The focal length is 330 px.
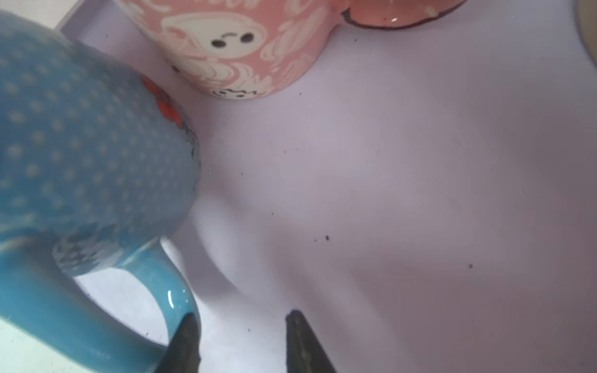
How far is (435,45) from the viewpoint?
0.502ft

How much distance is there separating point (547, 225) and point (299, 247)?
0.099 m

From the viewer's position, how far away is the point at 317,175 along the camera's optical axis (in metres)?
0.151

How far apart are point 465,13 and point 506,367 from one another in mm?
136

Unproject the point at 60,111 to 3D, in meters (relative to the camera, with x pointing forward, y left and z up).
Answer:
(0.063, 0.053, 0.015)

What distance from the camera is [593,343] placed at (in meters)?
0.155

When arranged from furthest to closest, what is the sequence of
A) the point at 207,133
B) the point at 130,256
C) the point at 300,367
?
the point at 207,133
the point at 130,256
the point at 300,367

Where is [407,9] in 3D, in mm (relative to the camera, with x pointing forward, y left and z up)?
(133, -42, 67)

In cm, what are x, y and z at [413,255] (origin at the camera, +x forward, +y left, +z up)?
(15.3, -4.6, -2.6)

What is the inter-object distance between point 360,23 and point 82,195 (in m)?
0.122

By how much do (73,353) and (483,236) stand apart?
0.493ft

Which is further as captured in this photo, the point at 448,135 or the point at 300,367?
the point at 448,135

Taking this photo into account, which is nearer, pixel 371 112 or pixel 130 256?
pixel 130 256

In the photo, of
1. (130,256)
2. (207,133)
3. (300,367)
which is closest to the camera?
(300,367)

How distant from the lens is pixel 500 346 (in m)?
0.154

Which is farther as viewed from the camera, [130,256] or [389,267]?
[389,267]

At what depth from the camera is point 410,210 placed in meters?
0.153

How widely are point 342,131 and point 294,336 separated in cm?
8.8

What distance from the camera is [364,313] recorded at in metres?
0.152

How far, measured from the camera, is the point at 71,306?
6.8cm

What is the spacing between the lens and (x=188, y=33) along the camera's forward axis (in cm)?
8.0

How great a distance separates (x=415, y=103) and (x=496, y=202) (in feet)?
0.161

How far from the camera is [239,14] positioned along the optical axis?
0.073 meters
